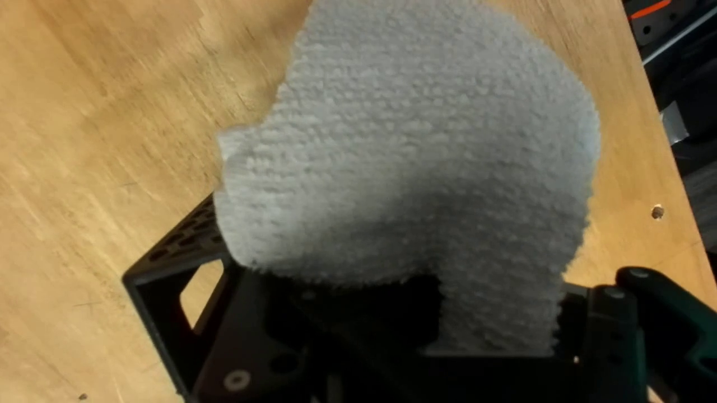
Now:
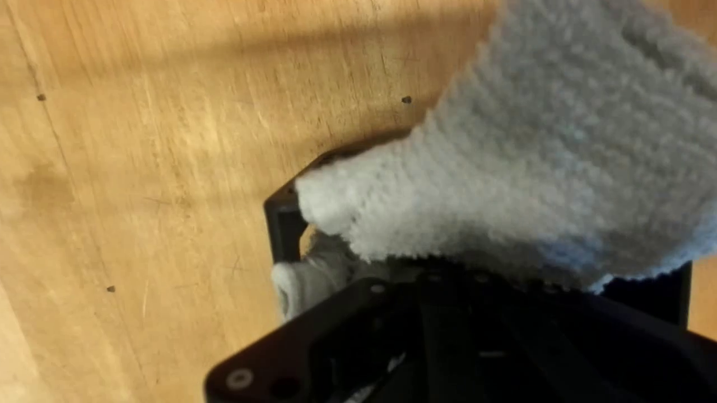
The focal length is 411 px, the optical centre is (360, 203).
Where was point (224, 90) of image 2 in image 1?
[103, 181]
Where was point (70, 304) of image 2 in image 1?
out of view
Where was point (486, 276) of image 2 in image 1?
moved
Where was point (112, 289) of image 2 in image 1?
[83, 396]
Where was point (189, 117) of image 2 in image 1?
[82, 218]
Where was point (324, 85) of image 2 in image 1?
[196, 142]
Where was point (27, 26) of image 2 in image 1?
out of view
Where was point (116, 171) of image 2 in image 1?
[36, 292]
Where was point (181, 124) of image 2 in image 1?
[77, 227]
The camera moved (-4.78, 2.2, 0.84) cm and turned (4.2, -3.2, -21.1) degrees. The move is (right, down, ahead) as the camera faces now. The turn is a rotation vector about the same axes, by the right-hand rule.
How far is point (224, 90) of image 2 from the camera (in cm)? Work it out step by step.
Match in image 1: (103, 181)
Lens distortion: small
With the camera's turn undone = (103, 181) rotated by (-4.2, 3.2, 21.1) degrees = (154, 127)
Parallax in x = 154 - 224 = -70 px
Pixels from centre = 154 - 360 = -206 px
Depth = (focal length · move right - pixels from centre · move ahead) / parallax = (411 · (-4.78) - (-206) · 0.84) / (-70) = (-1964.58 - (-173.04)) / (-70) = -1791.54 / (-70) = 25.6 cm
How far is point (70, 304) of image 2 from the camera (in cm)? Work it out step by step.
Match in image 1: out of view, so can't triangulate
Depth ≈ 30.0 cm
